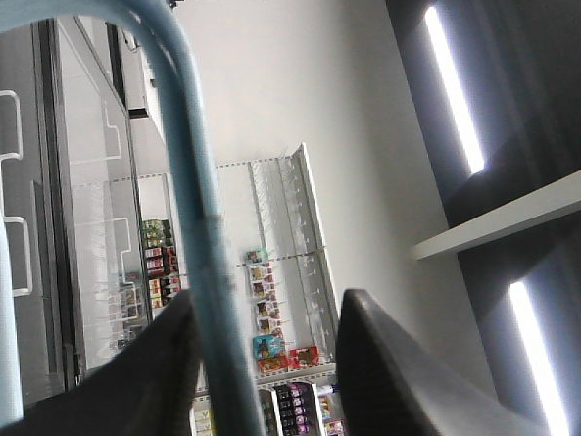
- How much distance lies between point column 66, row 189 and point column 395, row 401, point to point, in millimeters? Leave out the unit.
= 920
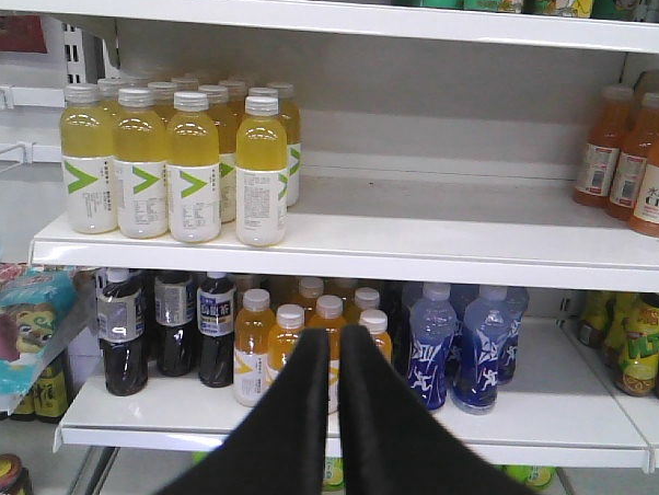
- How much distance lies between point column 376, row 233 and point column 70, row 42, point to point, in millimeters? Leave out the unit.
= 608
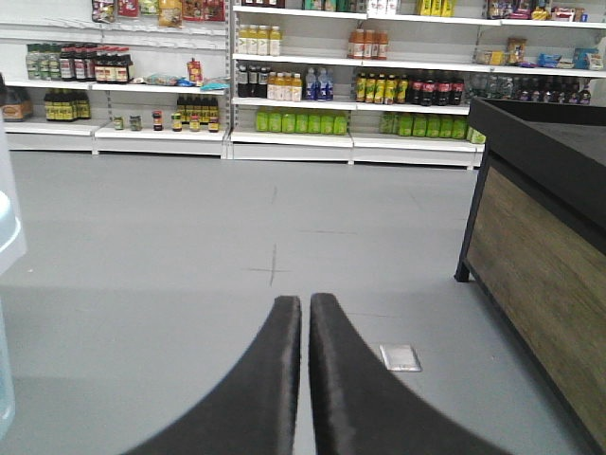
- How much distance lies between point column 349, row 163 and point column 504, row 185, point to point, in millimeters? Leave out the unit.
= 1938
